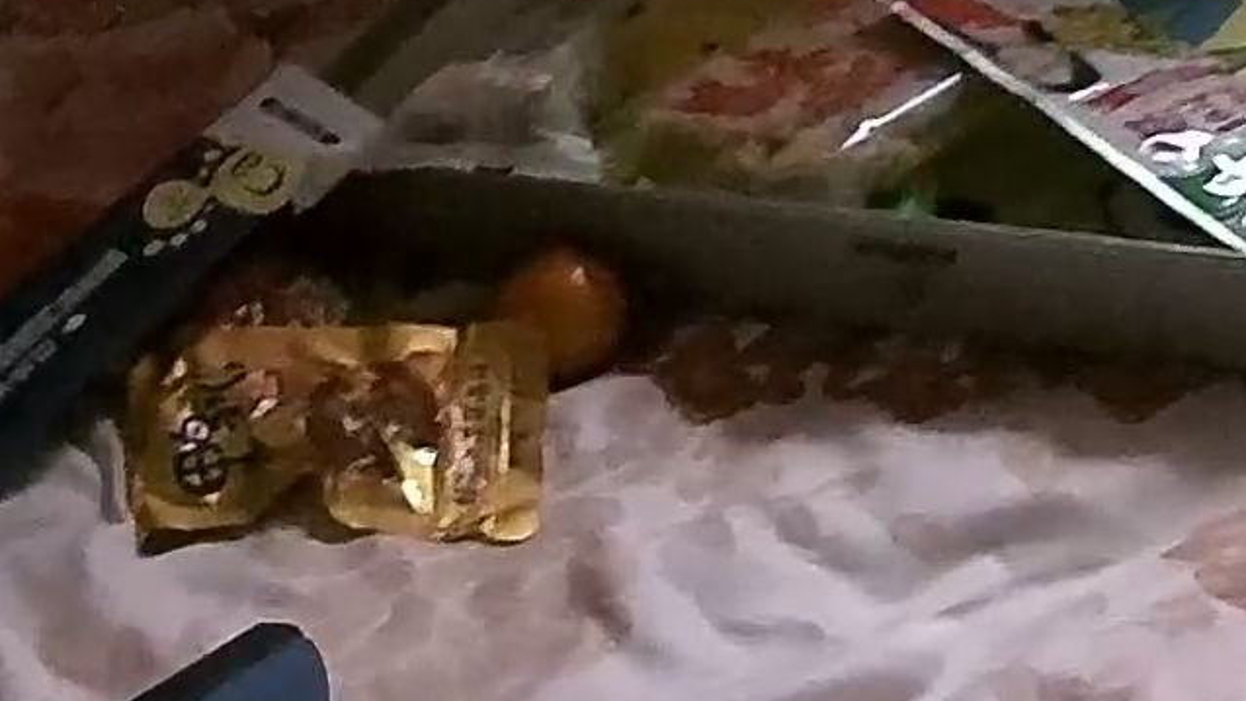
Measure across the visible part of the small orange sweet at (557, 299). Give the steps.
Actual span ≈ 3.2 cm
Endpoints: (523, 261), (613, 362)
Apparent span = sqrt((613 - 523)^2 + (362 - 261)^2) = 135 px
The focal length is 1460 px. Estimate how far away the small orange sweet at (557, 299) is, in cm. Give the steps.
Depth = focal length * actual span / apparent span = 1460 * 3.2 / 135 = 34.6 cm
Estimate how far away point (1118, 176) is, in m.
0.368
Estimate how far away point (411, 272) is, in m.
0.387
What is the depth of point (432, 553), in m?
0.294
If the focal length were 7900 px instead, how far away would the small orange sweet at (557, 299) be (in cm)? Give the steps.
Depth = focal length * actual span / apparent span = 7900 * 3.2 / 135 = 187.3 cm
